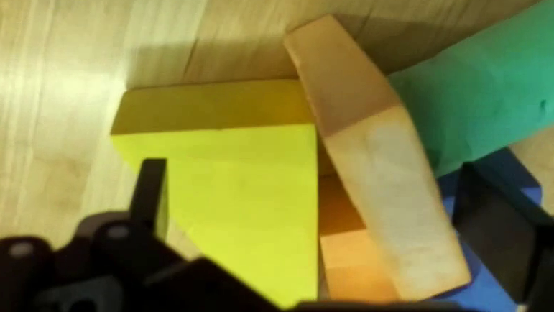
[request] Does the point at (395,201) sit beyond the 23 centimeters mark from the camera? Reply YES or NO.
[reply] NO
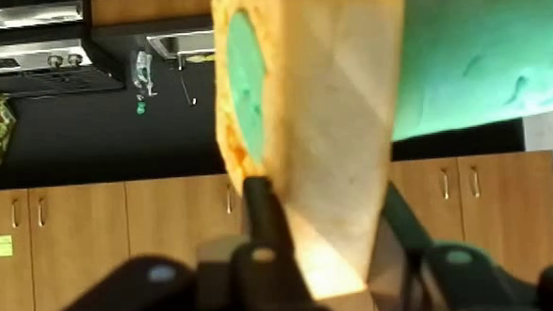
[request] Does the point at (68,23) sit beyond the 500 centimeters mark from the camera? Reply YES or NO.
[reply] NO
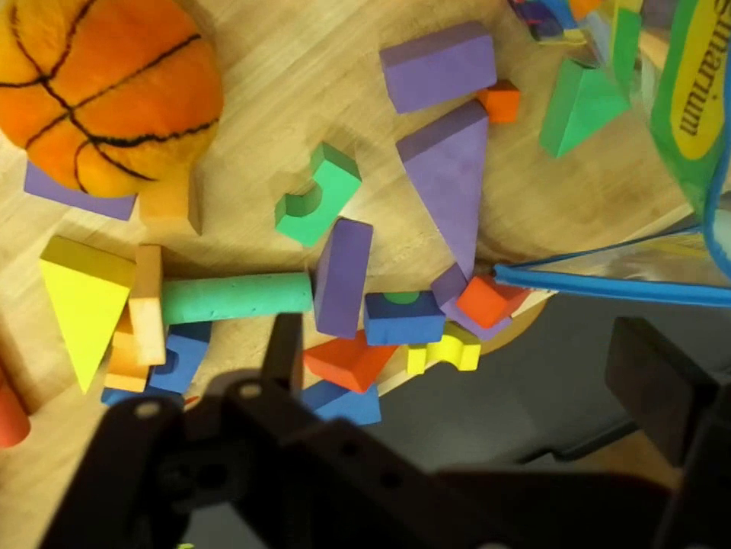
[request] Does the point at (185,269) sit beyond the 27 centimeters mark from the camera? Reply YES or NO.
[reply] YES
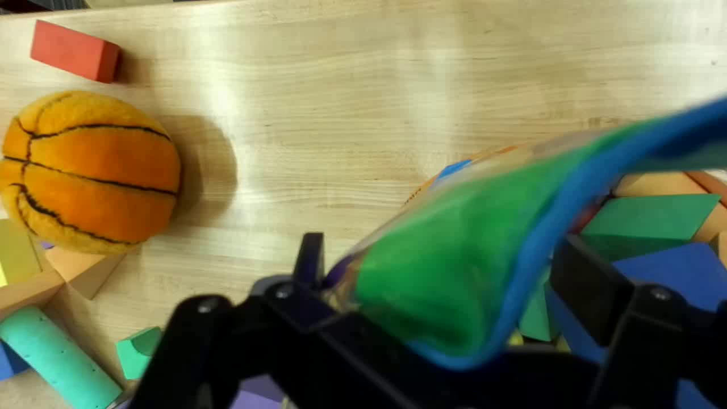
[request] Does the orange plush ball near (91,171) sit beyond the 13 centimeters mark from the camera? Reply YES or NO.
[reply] YES
